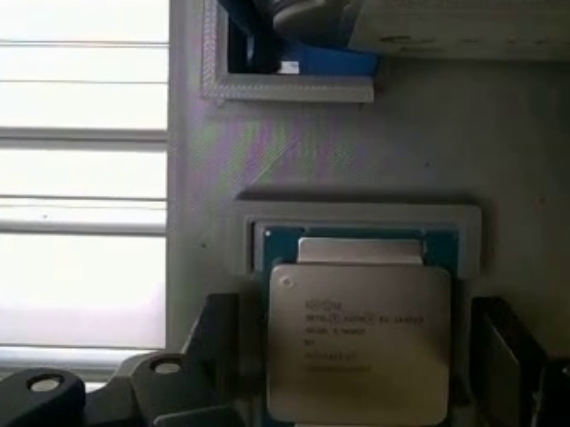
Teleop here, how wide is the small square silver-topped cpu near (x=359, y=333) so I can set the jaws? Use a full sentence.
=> Side to side, the width of the small square silver-topped cpu near (x=359, y=333) is about 42 mm.
